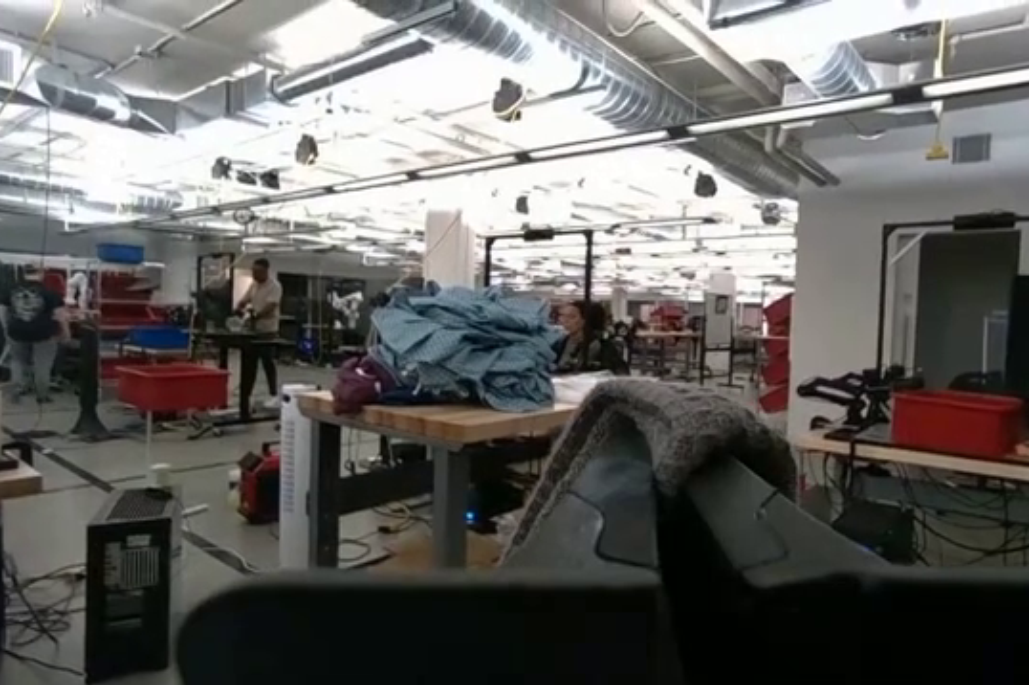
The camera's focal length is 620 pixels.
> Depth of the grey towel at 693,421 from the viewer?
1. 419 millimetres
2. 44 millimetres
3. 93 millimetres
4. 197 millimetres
3
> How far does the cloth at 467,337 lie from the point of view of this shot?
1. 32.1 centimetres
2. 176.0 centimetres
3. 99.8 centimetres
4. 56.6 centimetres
2
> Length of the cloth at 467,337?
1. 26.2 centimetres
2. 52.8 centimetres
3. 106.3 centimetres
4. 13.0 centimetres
2
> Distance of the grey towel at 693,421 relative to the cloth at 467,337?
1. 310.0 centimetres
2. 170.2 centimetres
2
